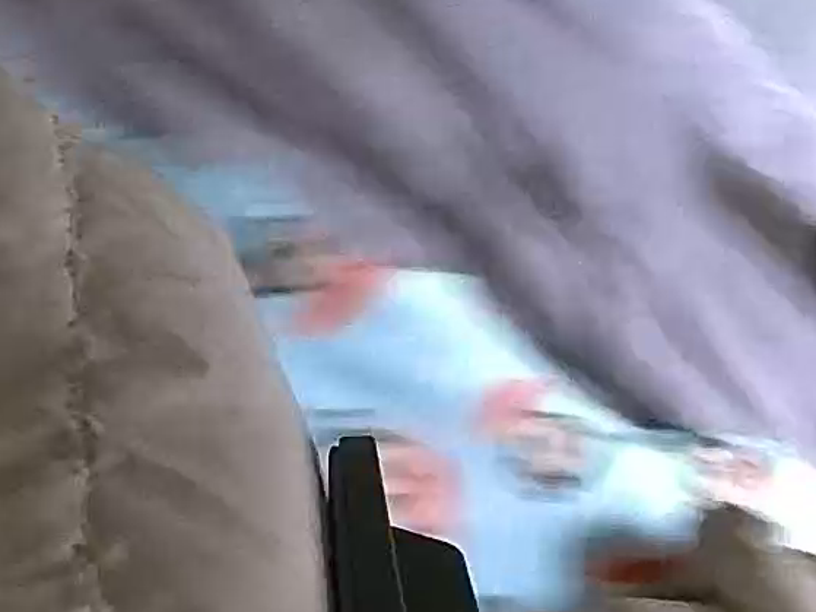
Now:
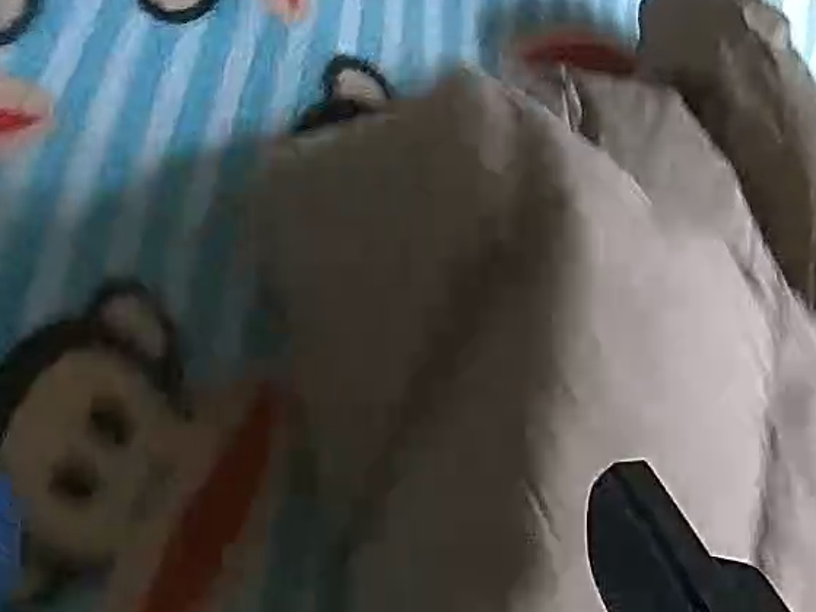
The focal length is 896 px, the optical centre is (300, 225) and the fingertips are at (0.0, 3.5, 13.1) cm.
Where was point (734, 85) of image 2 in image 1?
[732, 591]
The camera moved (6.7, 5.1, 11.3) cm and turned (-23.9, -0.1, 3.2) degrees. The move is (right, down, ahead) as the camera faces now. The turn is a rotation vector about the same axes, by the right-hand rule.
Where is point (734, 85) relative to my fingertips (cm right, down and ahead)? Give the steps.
Same point in image 1: (732, 591)
Lens distortion: too large to triangulate
Depth by eye ≈ 27.8 cm
Right of the camera ≈ 14.8 cm
Down from the camera ≈ -4.8 cm
Offset = (right, down, depth) - fingertips = (14.8, -4.8, 27.8) - (0.0, 3.5, 13.1) = (14.8, -8.3, 14.7) cm
Is that point where the fingertips would close? no
